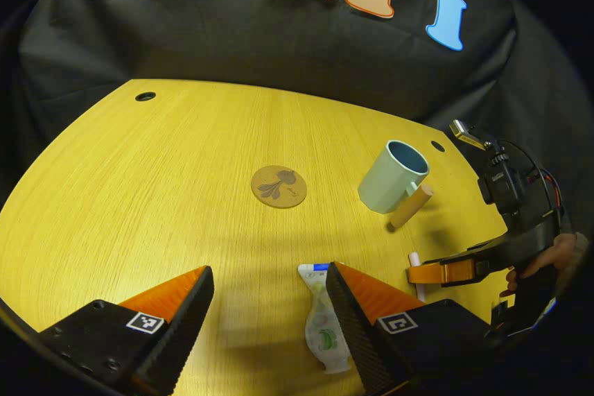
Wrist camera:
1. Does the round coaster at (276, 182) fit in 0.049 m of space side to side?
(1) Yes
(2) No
(2) No
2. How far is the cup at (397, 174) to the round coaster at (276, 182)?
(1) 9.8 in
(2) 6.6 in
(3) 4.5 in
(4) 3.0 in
(2) 6.6 in
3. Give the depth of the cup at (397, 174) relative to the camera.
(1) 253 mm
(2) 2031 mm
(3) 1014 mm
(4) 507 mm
(1) 253 mm
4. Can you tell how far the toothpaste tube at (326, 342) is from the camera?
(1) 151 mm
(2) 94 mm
(1) 151 mm
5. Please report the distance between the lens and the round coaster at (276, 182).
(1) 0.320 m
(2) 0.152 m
(1) 0.320 m
